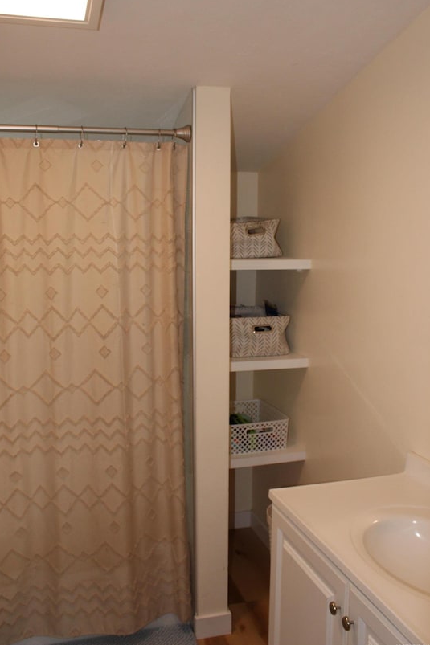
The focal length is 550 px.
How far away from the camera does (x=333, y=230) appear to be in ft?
7.49

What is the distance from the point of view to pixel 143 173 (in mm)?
2192

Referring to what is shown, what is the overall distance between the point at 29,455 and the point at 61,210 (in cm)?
97

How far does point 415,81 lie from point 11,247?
1.53m

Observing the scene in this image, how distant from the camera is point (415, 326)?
177cm

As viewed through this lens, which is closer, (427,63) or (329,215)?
(427,63)

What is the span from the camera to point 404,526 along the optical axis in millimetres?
1548

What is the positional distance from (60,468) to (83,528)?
270mm

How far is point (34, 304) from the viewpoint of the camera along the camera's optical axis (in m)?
2.13

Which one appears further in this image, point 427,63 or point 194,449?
point 194,449

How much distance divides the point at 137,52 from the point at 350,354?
1351mm

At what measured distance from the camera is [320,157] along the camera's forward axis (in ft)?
7.78

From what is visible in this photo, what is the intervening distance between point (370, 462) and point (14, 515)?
138 cm

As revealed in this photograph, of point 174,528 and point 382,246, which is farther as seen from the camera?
point 174,528

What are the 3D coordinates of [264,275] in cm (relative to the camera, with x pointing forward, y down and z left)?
(315, -27, -29)

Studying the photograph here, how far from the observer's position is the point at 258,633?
2.38m

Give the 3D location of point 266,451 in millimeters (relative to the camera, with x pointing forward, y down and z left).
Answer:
(2596, 600, -240)

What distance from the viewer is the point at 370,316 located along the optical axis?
202 centimetres

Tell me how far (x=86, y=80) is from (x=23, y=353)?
1049 millimetres

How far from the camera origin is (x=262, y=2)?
1.62 metres

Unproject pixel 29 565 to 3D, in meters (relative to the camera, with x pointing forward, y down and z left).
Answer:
(2.23, 0.96, 0.73)
